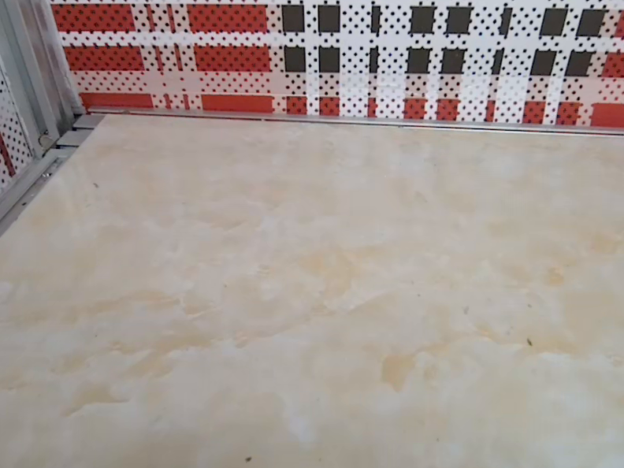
* **the point at (272, 287) range from camera:** 307 millimeters
* **the point at (614, 400) distance from viewpoint:** 240 millimeters
* **straight-line distance the point at (614, 400) to the point at (336, 68):** 345 millimeters
* **Euclidean the point at (272, 287)–the point at (439, 227):** 116 millimeters
* **distance from camera to the point at (153, 126):** 458 millimeters
* **nearer of the point at (336, 68) and the point at (439, 227):** The point at (439, 227)
